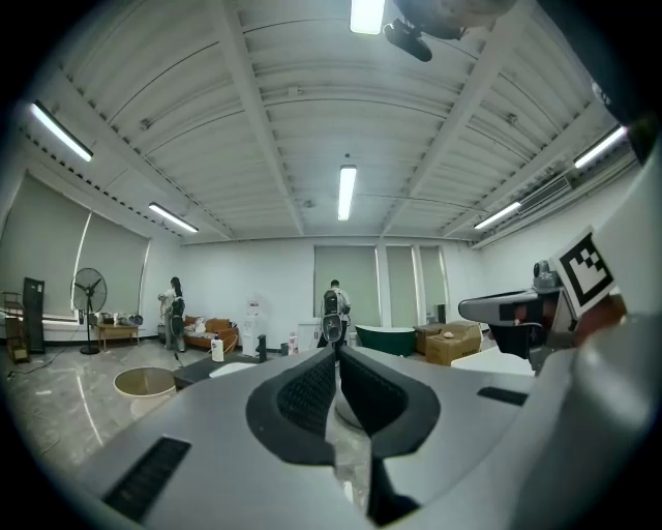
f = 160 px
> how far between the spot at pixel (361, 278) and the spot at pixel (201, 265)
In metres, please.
~4.21 m
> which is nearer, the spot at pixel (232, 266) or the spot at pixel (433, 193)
The spot at pixel (433, 193)
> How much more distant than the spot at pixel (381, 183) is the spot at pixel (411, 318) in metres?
~1.25 m
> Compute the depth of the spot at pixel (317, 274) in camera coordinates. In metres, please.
~3.61 m
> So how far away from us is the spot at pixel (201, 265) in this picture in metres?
~3.44 m
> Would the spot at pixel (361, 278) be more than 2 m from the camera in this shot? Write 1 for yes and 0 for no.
1
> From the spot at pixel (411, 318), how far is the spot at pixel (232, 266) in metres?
~4.53 m
